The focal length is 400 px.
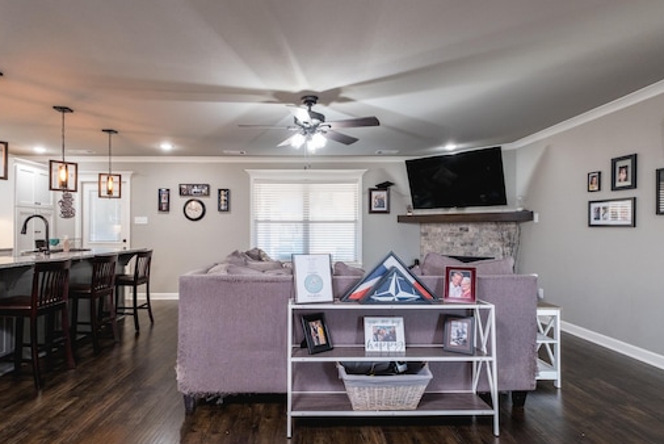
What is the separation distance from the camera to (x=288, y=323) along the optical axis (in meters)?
2.41

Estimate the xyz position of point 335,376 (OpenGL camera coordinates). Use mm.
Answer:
(16, -1018, -2595)

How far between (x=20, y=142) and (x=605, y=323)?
7649 mm

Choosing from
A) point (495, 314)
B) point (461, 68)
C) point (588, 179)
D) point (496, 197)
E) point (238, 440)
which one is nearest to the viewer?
point (238, 440)

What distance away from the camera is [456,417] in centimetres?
258

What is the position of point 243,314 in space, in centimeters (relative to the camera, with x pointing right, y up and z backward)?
(-59, -61, -257)

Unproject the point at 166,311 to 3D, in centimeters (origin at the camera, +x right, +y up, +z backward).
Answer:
(-244, -132, -562)

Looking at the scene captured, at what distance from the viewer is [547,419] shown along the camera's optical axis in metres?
2.59

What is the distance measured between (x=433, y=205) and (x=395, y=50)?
3.89 metres

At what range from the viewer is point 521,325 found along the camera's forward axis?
2726mm

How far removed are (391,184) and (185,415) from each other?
512 cm

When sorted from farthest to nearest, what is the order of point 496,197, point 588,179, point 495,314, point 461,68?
1. point 496,197
2. point 588,179
3. point 461,68
4. point 495,314

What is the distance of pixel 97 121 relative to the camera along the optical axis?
14.5 ft

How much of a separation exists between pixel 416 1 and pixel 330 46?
69 cm

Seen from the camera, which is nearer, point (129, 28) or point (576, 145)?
point (129, 28)

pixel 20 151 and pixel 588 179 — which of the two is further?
pixel 20 151

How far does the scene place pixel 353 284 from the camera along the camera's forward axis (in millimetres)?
2679

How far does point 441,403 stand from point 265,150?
4.59 meters

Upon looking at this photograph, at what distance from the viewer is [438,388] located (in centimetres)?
268

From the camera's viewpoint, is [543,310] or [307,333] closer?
[307,333]

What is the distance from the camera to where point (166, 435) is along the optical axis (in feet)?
7.32

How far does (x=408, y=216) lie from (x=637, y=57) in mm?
3752

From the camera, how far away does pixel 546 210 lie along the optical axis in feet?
17.6
